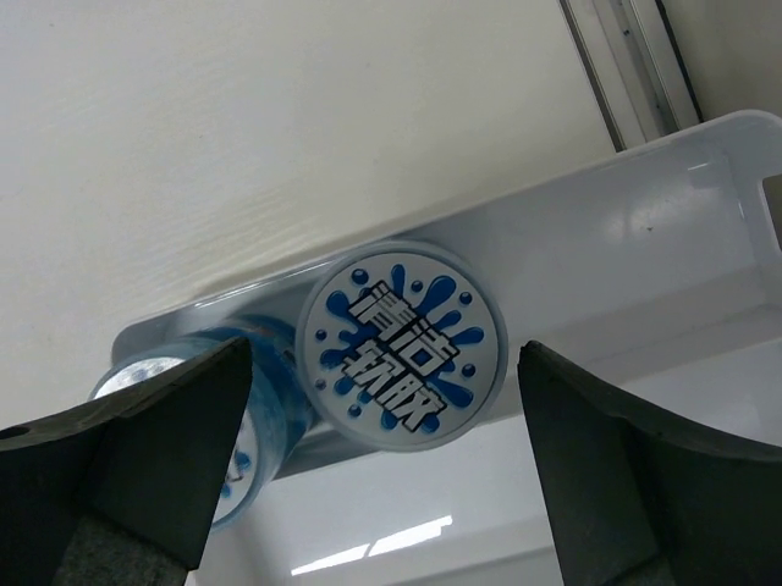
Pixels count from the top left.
Operator: left/right distance from the fingertips to the blue pot located at (400, 344)
I need it in centimetres. Use signs: + is right.
Robot: +0.5
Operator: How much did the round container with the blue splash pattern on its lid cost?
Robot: Can't tell from the photo.
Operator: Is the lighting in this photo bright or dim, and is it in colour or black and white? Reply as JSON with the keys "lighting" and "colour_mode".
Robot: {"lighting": "dim", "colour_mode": "colour"}
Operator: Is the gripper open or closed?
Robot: The gripper is open, with a wide gap between its two dark fingers.
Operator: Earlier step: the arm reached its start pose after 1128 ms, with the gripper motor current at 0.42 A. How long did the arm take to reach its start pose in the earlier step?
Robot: 1128 ms
